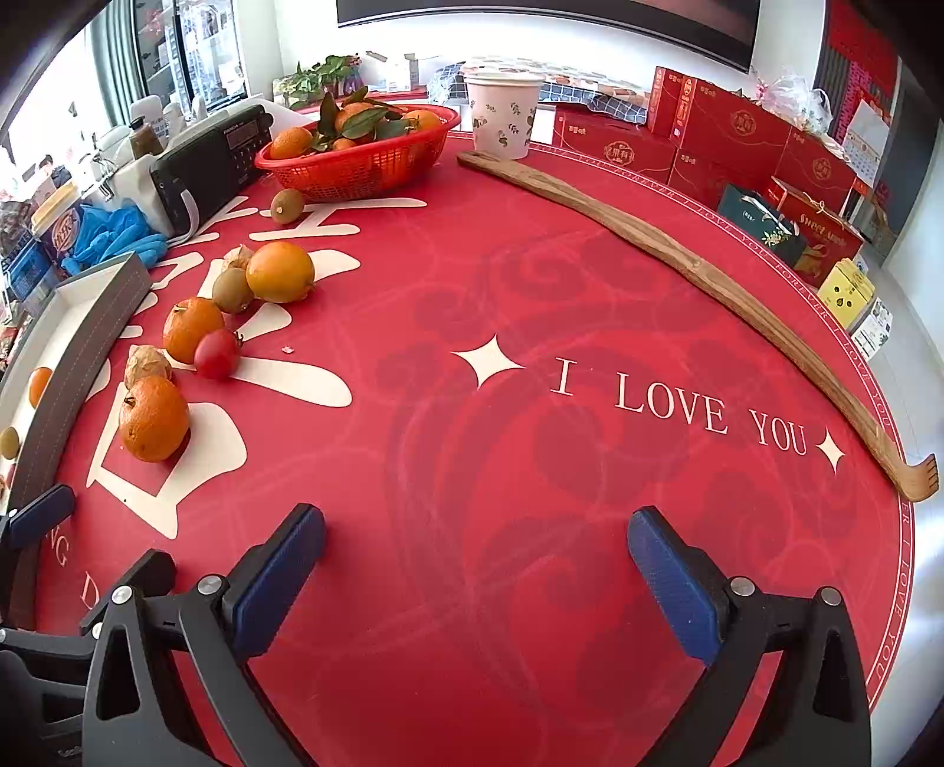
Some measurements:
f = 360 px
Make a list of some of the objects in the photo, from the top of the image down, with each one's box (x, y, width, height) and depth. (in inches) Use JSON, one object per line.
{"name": "paper cup", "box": [464, 71, 81, 88], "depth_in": 9.0}
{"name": "red plastic basket", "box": [255, 104, 206, 98], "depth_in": 8.0}
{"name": "red gift box", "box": [553, 106, 123, 77], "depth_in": 36.0}
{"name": "orange fruit", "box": [403, 110, 39, 21], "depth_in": 7.9}
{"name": "orange fruit", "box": [270, 126, 42, 34], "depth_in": 8.1}
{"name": "red gift box", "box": [668, 150, 84, 61], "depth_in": 35.2}
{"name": "orange fruit", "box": [247, 241, 68, 62], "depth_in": 5.9}
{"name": "orange fruit", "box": [163, 297, 62, 68], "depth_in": 5.2}
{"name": "red cherry tomato", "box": [195, 329, 47, 50], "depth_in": 5.1}

